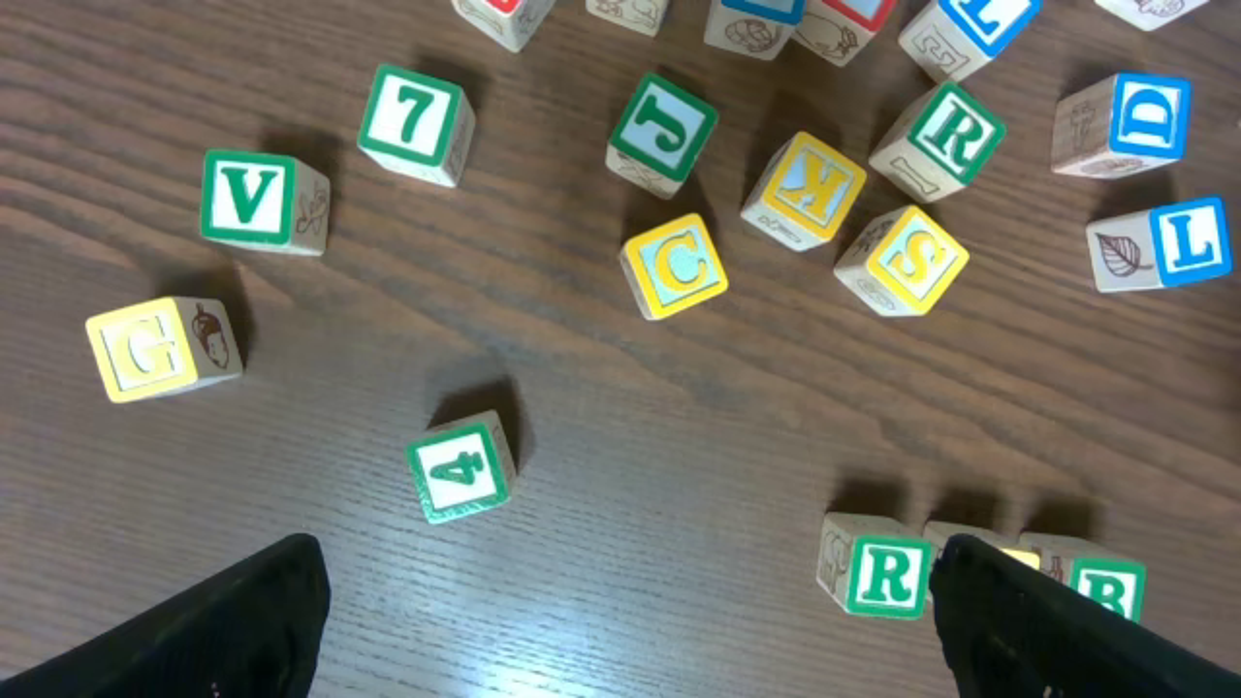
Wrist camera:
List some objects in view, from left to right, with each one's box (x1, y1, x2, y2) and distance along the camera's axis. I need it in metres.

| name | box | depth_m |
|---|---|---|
| wooden alphabet block | [85, 297, 242, 403] | 0.210 |
| wooden alphabet block | [200, 149, 330, 256] | 0.211 |
| wooden alphabet block | [359, 66, 475, 188] | 0.214 |
| wooden alphabet block | [407, 411, 516, 524] | 0.219 |
| wooden alphabet block | [607, 74, 717, 200] | 0.221 |
| wooden alphabet block | [620, 213, 729, 320] | 0.222 |
| wooden alphabet block | [741, 132, 867, 252] | 0.225 |
| wooden alphabet block | [816, 512, 935, 620] | 0.230 |
| wooden alphabet block | [834, 206, 970, 316] | 0.228 |
| wooden alphabet block | [869, 83, 1006, 204] | 0.228 |
| wooden alphabet block | [1018, 533, 1146, 622] | 0.237 |
| wooden alphabet block | [1051, 74, 1193, 178] | 0.233 |
| wooden alphabet block | [1086, 198, 1233, 293] | 0.235 |

